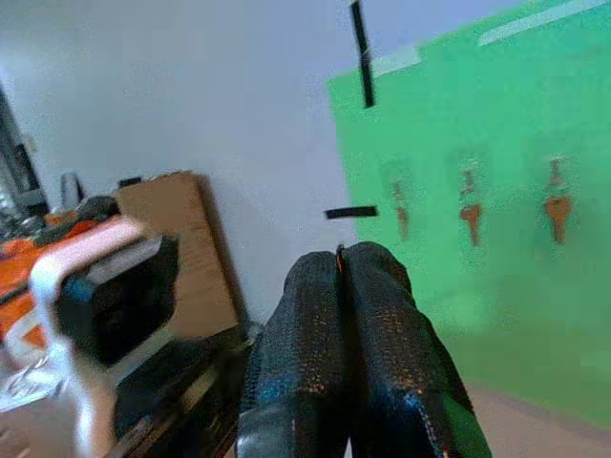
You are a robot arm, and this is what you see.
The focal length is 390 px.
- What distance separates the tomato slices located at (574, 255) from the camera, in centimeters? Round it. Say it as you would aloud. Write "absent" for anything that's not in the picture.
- absent
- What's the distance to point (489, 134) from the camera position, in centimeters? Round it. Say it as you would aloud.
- forty centimetres
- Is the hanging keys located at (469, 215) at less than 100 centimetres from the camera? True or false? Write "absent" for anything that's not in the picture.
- true
